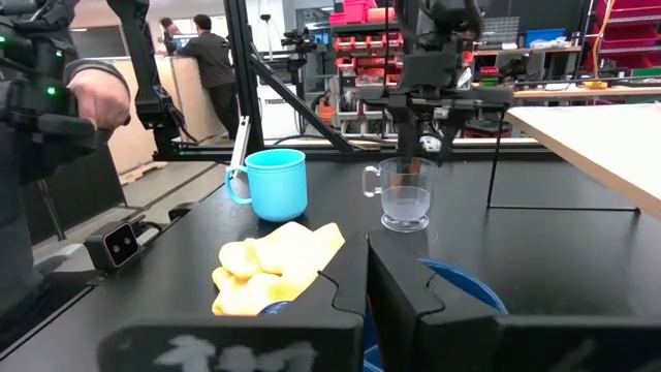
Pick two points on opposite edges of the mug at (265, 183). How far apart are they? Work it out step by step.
Physical size ≈ 10.9 cm
Edges: (264, 150), (267, 221)
Apparent size = √((267 − 264)² + (221 − 150)²) = 71 px
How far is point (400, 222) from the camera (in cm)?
46.8
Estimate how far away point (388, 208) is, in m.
0.470
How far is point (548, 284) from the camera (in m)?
0.345
